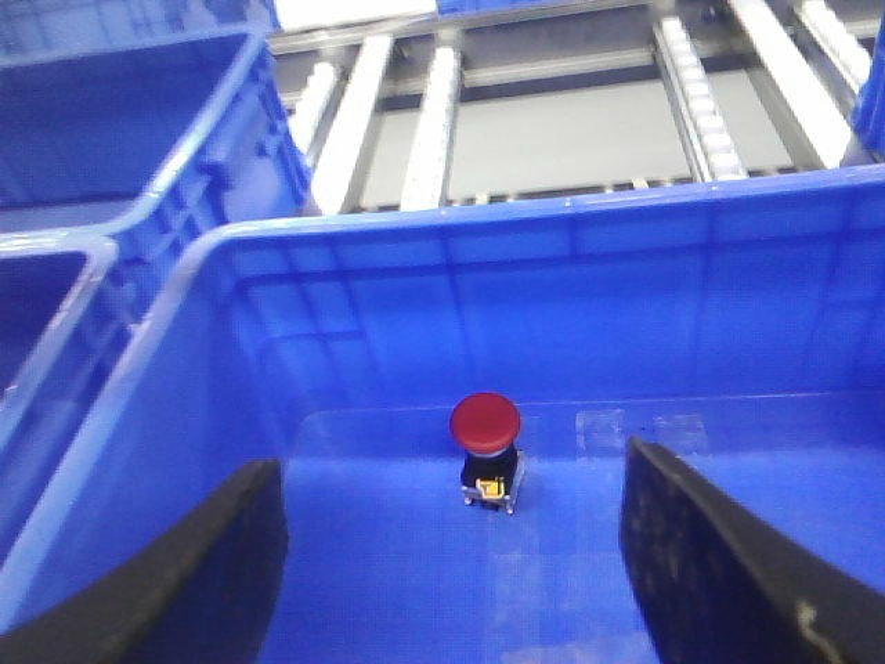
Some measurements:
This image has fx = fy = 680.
how much further does the gripper need to advance to be level with the blue box @ (65, 318)
A rough figure will do.
23 cm.
how much further does the gripper need to advance to be level with the red button @ (484, 422)
A rough figure will do.
22 cm.
The red button @ (484, 422) right of the gripper? Answer yes or no.
Yes.
